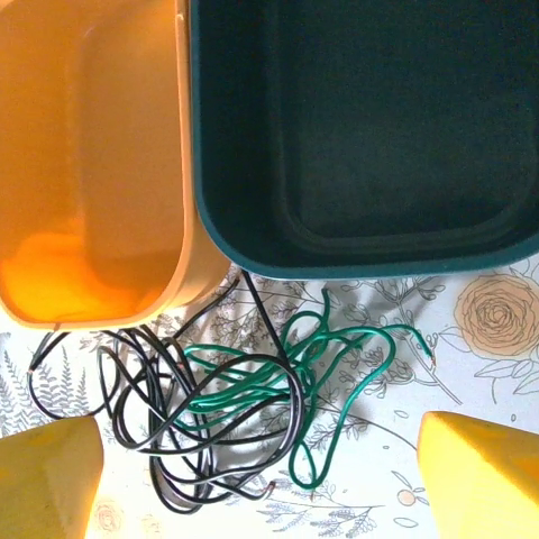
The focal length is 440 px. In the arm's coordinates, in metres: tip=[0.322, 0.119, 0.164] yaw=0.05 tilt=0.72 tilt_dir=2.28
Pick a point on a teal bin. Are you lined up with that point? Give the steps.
Teal bin: pixel (386, 125)
Spot straight below the gripper: (395, 363)
Error right in the picture ~ 0.003 m
Error up in the picture ~ 0.124 m
Picture right, in the arm's axes = (cos(yaw), sin(yaw)) = (cos(0.05), sin(0.05)) = (0.999, 0.050)
Picture up, in the arm's axes = (-sin(yaw), cos(yaw)) = (-0.050, 0.999)
Move = error right * picture right + error up * picture up = 0.003 * (0.999, 0.050) + 0.124 * (-0.050, 0.999) = (-0.003, 0.124) m
New position = tip + move = (0.322, 0.119) + (-0.003, 0.124) = (0.319, 0.243) m
Length of the move = sqrt((-0.003)**2 + 0.124**2) = 0.124 m
Lined up (within 0.02 m)? 0.124 >= 0.02, so no
